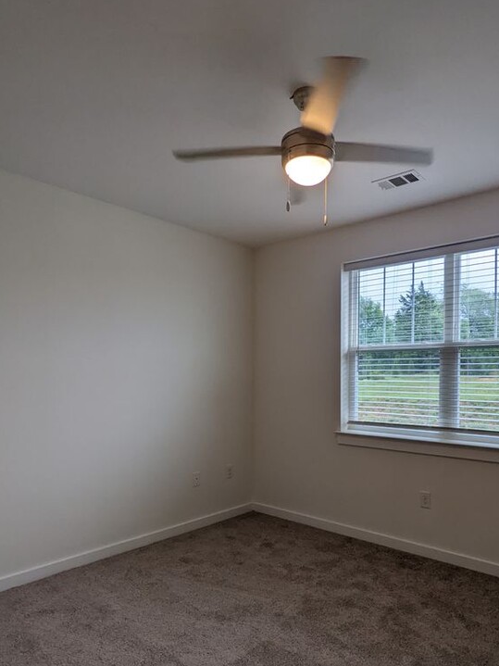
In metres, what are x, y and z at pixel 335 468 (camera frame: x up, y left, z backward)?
(-1.14, -0.72, -3.73)

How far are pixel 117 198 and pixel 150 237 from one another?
418 mm

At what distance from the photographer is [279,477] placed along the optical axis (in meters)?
4.15

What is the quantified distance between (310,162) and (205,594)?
241 cm

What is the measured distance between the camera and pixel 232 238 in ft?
13.9

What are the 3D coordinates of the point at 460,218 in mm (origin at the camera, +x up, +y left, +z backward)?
(777, -1460, -3206)

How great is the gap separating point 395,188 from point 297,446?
87.8 inches

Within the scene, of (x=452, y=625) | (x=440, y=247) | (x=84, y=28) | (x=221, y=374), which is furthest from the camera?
(x=221, y=374)

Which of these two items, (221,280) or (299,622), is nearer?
(299,622)

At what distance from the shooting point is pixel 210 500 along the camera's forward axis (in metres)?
4.01

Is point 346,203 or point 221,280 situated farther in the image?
point 221,280

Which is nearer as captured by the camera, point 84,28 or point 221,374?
point 84,28

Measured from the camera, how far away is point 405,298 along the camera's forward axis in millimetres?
3495

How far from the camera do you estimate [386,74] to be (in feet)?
6.52

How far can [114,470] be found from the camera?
11.1 ft

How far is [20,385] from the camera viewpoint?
9.79 feet

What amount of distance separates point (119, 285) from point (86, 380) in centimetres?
73

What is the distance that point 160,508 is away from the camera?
11.9ft

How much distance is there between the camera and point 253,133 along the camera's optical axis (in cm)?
248

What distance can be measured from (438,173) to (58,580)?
11.3 feet

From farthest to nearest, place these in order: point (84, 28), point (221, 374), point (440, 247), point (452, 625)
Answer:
1. point (221, 374)
2. point (440, 247)
3. point (452, 625)
4. point (84, 28)

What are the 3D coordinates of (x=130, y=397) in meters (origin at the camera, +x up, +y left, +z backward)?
(-0.50, 0.89, -3.53)

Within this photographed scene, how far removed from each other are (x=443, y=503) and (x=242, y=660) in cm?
180
